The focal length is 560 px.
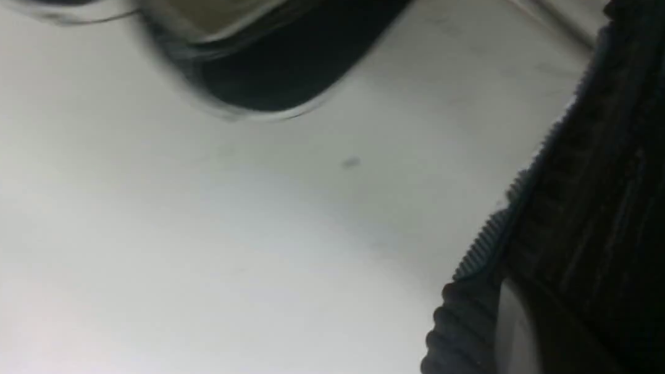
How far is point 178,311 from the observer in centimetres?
28.1

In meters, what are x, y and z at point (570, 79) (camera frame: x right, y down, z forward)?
(0.121, -0.055, 0.289)

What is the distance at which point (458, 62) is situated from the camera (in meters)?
0.285

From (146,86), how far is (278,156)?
7.4cm

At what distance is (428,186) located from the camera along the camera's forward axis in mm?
285

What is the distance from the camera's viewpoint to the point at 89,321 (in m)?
0.280

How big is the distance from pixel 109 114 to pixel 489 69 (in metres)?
0.191

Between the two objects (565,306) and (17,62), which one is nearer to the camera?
(565,306)

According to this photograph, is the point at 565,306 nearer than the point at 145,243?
Yes

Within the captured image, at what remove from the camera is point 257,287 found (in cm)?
28.2

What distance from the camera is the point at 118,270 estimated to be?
279 mm

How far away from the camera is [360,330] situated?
28.6 centimetres

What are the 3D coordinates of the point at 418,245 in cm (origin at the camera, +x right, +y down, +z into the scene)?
(4.4, 3.0, 28.7)

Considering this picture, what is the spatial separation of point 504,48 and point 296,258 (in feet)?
0.492

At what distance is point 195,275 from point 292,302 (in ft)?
0.166

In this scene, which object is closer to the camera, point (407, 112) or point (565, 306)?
point (565, 306)

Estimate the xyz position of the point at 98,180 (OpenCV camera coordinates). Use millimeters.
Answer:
(-116, -3, 276)

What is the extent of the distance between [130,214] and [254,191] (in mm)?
62

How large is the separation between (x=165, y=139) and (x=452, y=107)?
14.5 cm

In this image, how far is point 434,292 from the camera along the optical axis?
0.946ft

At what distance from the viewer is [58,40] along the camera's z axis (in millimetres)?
271
